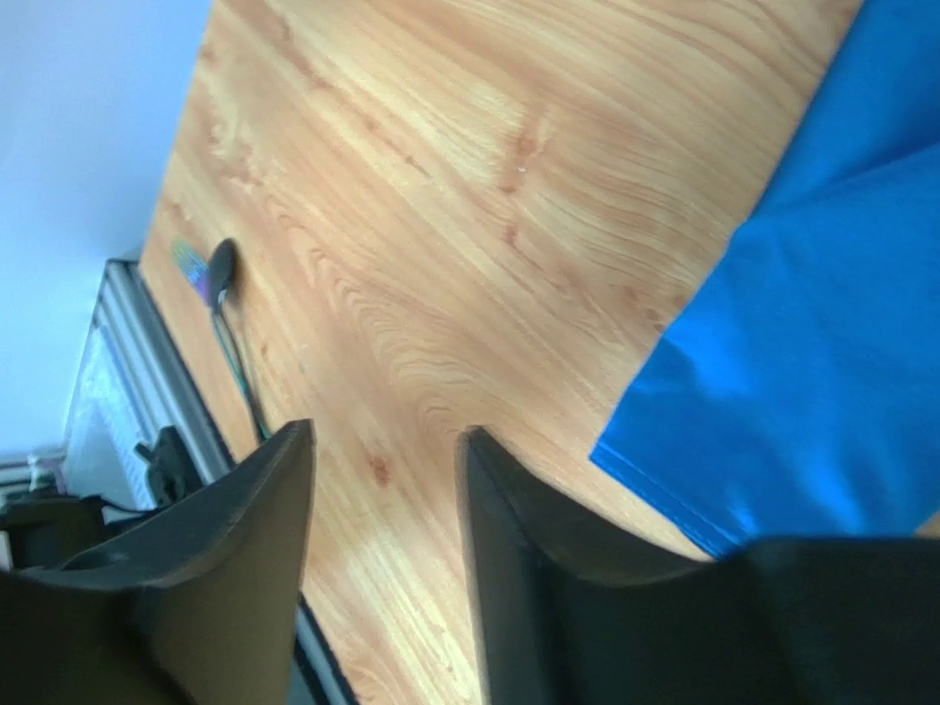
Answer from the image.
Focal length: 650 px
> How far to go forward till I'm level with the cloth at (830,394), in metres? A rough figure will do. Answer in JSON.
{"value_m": 0.02}
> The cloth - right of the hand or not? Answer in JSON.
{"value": true}
